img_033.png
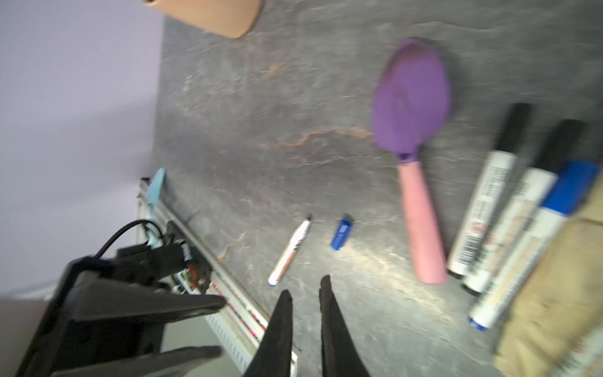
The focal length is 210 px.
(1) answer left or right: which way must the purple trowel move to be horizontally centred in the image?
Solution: Left.
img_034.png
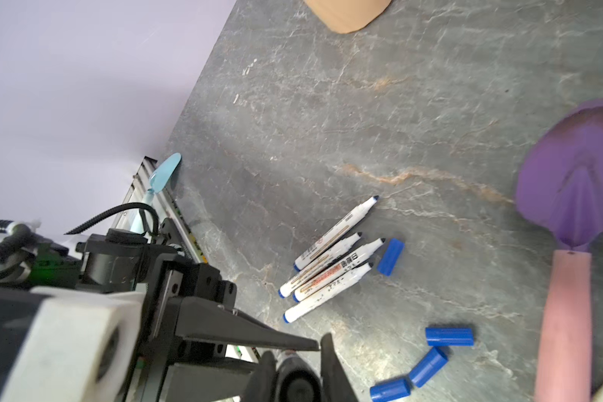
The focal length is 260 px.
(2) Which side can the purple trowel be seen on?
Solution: Right.
